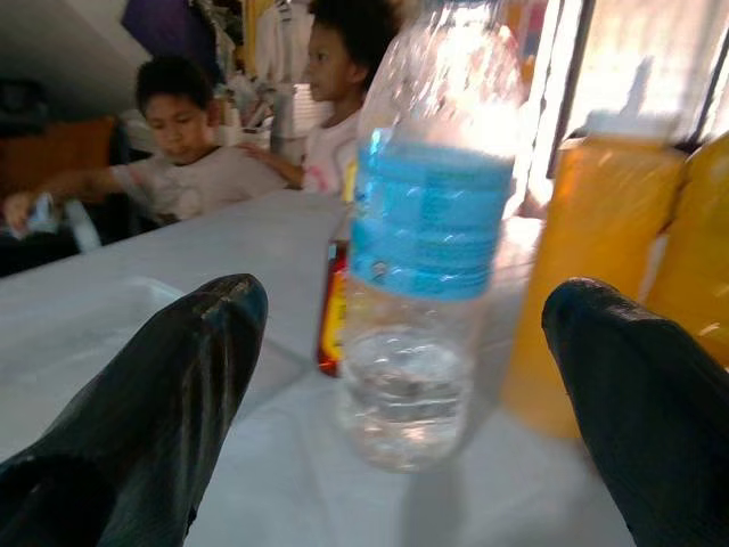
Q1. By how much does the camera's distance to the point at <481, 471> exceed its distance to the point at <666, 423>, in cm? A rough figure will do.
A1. 16 cm.

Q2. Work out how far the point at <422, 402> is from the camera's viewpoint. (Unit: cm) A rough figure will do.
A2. 22 cm.

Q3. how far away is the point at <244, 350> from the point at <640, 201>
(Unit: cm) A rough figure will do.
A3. 19 cm.

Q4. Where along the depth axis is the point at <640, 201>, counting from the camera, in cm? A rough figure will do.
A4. 20 cm.

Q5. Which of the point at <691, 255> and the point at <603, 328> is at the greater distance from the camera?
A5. The point at <691, 255>.

